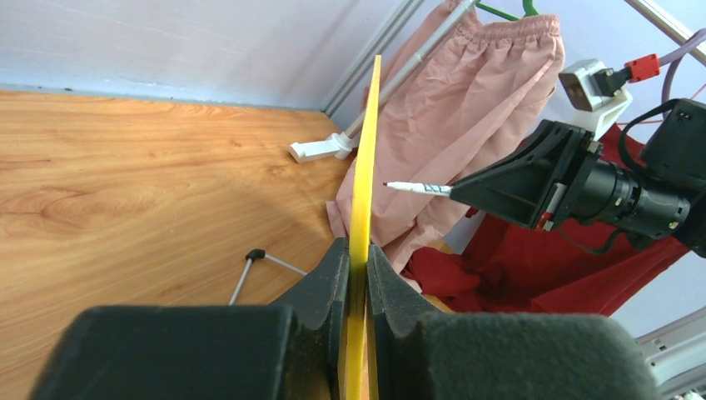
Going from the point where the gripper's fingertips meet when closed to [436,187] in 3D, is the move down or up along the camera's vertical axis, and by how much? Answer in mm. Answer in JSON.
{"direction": "up", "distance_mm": 35}

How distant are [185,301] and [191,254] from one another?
5.4 cm

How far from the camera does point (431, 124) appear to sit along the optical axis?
613 millimetres

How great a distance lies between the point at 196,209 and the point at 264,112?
33.9cm

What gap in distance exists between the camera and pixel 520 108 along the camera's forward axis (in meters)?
0.486

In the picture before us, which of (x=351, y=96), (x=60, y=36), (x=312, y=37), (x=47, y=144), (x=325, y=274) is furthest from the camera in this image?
(x=351, y=96)

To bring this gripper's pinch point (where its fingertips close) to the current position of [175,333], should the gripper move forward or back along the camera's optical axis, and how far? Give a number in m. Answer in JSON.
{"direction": "back", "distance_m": 0.117}

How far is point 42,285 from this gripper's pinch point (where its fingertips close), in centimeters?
25.5

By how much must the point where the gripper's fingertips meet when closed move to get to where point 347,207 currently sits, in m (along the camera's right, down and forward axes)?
(-0.017, -0.013, 0.407)

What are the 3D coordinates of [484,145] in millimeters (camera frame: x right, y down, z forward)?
(176, -82, 507)

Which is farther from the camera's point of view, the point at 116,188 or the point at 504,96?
the point at 504,96

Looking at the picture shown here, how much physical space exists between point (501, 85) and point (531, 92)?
0.052 m

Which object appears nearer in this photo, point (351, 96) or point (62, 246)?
point (62, 246)

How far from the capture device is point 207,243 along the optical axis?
1.256 ft

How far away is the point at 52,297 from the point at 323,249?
1.012 feet

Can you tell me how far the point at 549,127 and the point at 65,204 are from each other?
44.6 cm

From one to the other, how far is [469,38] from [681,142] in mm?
397

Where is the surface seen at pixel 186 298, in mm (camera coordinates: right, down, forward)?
(-156, 86, 324)

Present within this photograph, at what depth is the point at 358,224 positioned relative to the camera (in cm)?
12.0

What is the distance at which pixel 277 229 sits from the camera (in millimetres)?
478

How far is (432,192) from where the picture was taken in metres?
0.363

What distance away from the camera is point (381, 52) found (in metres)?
0.877

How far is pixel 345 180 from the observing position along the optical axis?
0.635m

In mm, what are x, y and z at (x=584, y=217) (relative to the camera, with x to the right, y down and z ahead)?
(217, 13, 344)

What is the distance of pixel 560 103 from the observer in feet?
2.491

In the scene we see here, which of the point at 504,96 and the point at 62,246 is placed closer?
the point at 62,246

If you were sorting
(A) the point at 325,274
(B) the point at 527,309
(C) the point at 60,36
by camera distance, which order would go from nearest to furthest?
(A) the point at 325,274 → (C) the point at 60,36 → (B) the point at 527,309
